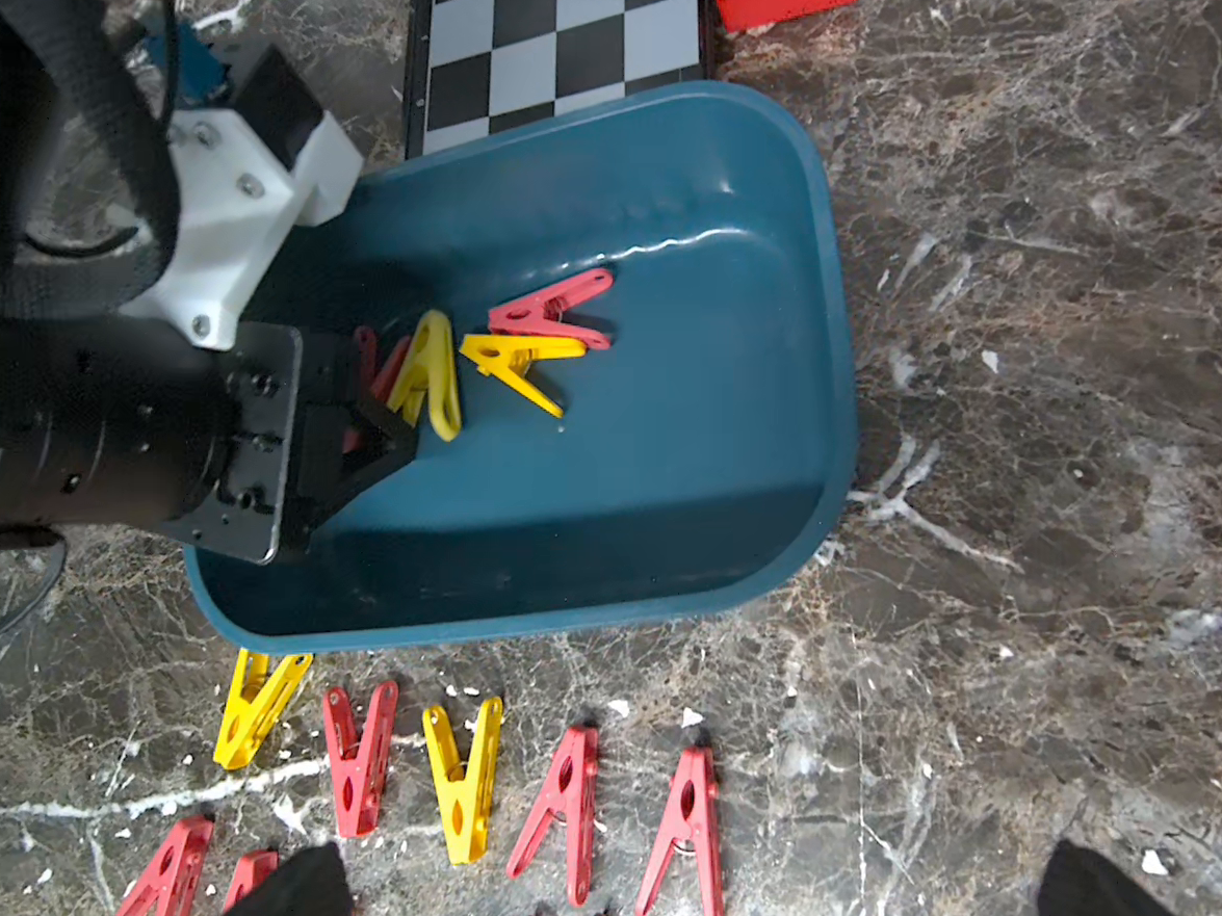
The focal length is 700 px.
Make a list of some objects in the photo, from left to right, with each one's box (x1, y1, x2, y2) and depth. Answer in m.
blue plastic bin: [188, 82, 857, 653], 0.276 m
yellow clothespin: [214, 649, 313, 770], 0.301 m
red clothespin: [323, 681, 398, 838], 0.281 m
yellow clothespin: [423, 698, 503, 865], 0.267 m
yellow clothespin: [461, 334, 587, 418], 0.297 m
red clothespin: [488, 268, 614, 350], 0.296 m
red clothespin: [506, 727, 598, 908], 0.255 m

